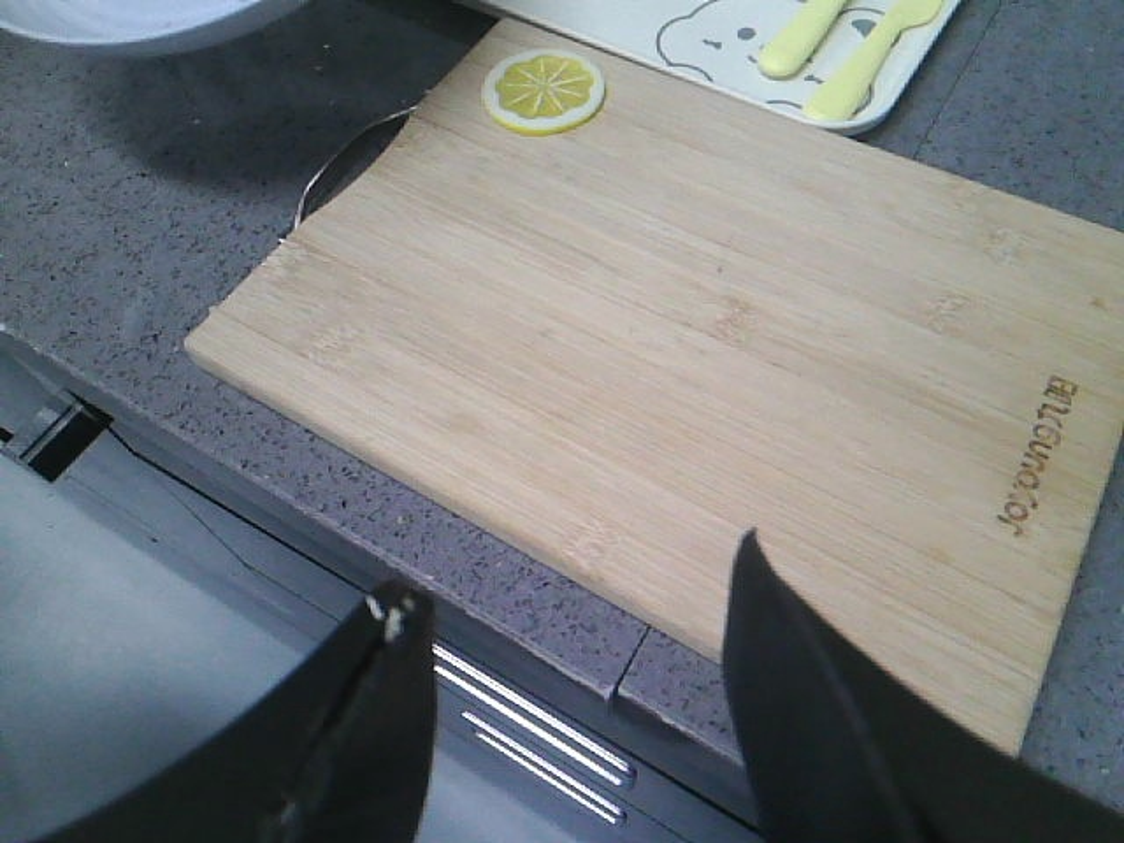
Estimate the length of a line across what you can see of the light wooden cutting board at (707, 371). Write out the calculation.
Real size ≈ 32.7 cm
Edges: (299, 229), (1097, 508)
Size in pixels = √((1097 − 299)² + (508 − 229)²) = 845 px
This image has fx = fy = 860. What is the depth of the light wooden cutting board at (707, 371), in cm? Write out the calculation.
Depth = focal length × real size ÷ size in pixels = 860 × 32.7 ÷ 845 = 33.3 cm
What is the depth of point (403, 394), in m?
0.34
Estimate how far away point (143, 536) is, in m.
1.25
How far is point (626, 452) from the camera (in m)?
0.32
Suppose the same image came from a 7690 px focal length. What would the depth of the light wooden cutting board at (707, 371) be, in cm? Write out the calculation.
Depth = focal length × real size ÷ size in pixels = 7690 × 32.7 ÷ 845 = 297.6 cm
